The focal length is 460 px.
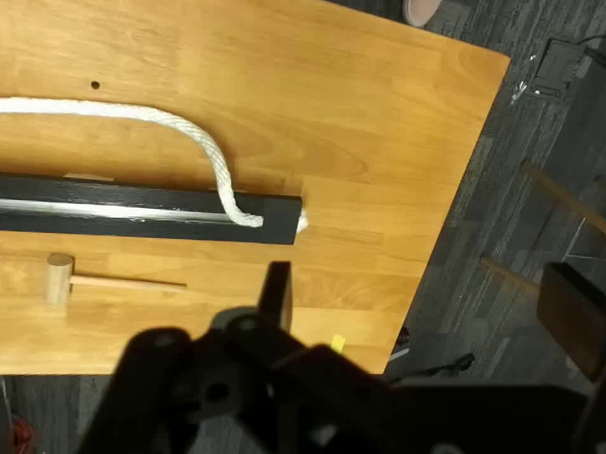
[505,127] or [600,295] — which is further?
[505,127]

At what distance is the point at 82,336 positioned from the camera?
2.308 ft

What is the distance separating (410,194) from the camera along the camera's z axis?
70.3 centimetres

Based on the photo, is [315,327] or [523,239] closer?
[315,327]

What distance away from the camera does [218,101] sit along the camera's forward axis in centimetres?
58.1

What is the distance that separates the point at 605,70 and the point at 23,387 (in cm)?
220.8

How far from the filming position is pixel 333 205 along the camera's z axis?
685 millimetres

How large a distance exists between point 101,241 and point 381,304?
1.484ft

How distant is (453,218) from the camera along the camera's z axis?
1606 mm

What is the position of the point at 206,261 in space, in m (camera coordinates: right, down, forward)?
(-0.141, 0.051, 0.687)

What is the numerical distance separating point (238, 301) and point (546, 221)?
141.0 cm

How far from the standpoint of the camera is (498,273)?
1700 mm

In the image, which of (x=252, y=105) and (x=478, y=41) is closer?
(x=252, y=105)

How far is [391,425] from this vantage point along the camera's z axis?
0.072 m

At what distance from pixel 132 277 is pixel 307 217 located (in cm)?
26.4

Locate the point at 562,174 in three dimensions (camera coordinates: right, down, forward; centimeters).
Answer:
(92.7, -18.9, 160.4)

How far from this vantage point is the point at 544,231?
1719 mm

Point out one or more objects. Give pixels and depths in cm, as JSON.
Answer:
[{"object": "grey central groove", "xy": [72, 208], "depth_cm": 55.4}, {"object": "small light wooden mallet", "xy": [70, 280], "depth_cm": 64.2}]
